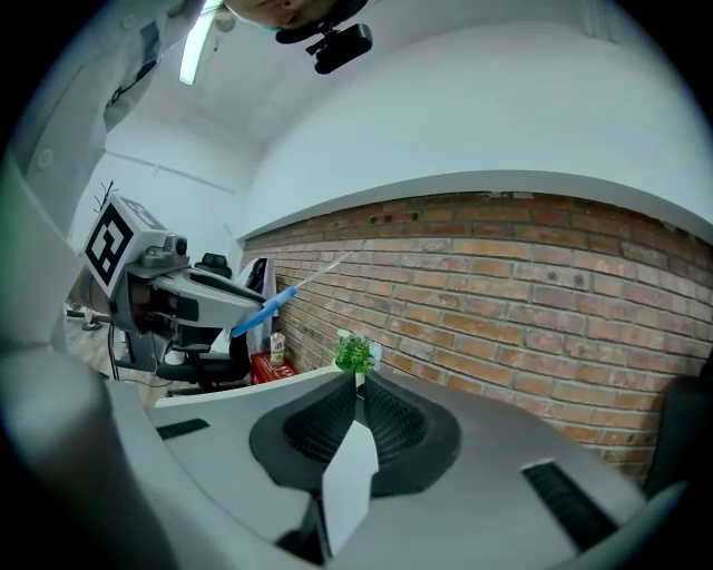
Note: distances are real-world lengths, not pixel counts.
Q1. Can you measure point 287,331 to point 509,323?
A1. 44.8 inches

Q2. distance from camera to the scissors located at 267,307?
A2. 6.0 inches

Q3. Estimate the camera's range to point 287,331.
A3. 41.2 inches

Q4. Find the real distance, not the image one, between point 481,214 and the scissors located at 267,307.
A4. 24.8 inches

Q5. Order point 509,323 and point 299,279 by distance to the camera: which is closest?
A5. point 509,323

